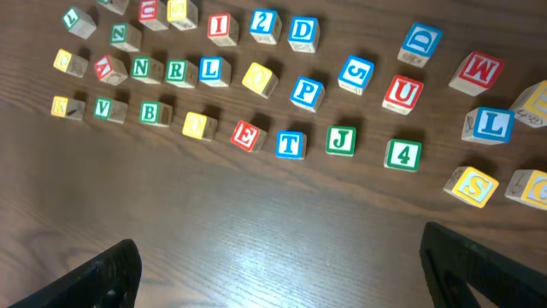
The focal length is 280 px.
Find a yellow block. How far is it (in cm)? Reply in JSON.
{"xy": [257, 77], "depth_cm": 33.4}
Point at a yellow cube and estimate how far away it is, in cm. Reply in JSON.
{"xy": [200, 124], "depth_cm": 35.2}
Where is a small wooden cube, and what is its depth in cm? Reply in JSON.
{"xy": [472, 185], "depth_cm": 26.4}
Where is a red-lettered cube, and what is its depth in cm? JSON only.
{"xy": [405, 89], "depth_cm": 28.6}
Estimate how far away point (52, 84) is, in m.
0.475
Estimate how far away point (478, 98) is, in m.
0.293
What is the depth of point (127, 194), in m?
0.417
